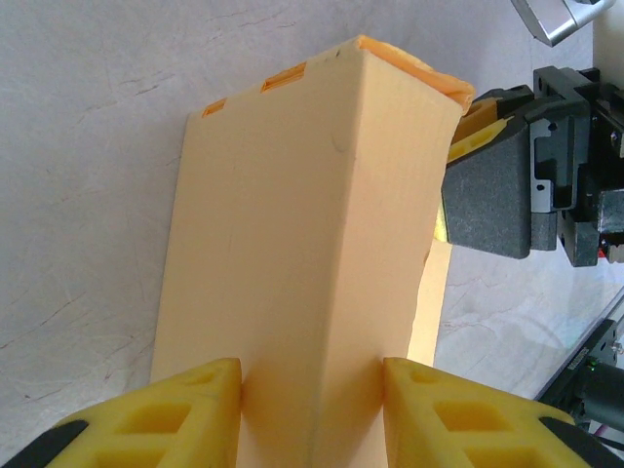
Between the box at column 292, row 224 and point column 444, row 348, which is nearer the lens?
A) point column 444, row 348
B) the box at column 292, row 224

B) the box at column 292, row 224

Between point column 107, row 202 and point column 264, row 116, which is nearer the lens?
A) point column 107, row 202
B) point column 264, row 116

B) point column 264, row 116

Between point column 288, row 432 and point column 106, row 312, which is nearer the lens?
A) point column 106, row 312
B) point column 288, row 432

B) point column 288, row 432

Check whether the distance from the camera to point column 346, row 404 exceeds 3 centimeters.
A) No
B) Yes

B) Yes

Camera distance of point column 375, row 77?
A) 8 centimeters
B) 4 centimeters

A) 8 centimeters

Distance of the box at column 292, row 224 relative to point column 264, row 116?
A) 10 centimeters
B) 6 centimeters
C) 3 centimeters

C) 3 centimeters

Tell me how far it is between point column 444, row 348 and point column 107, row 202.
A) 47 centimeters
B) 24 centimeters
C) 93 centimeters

B) 24 centimeters

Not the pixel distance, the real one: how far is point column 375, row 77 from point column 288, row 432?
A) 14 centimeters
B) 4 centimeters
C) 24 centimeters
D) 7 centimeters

D) 7 centimeters

